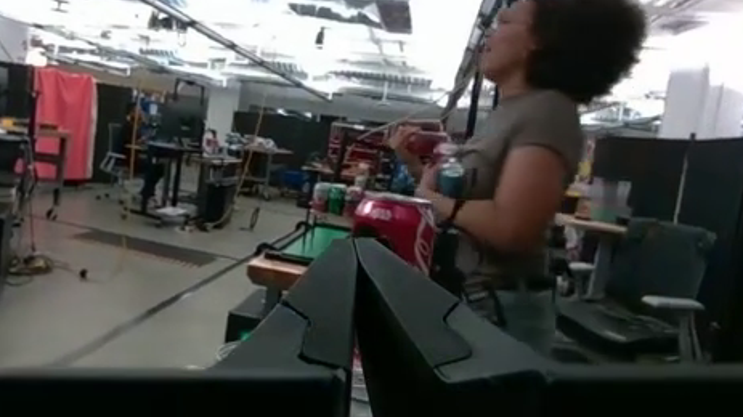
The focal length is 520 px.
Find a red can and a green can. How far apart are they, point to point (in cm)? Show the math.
Red can: pixel (395, 218), depth ≈ 39.8 cm
Green can: pixel (339, 191), depth ≈ 231.7 cm
Gap across the image ≈ 8.7 cm
Depth gap = 231.7 - 39.8 = 191.9 cm
Distance = √(gap across the image² + depth gap²) = √(8.7² + 191.9²) = 192.1 cm
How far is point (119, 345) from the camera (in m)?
2.96
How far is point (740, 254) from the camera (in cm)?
62.4
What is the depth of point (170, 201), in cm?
621.7
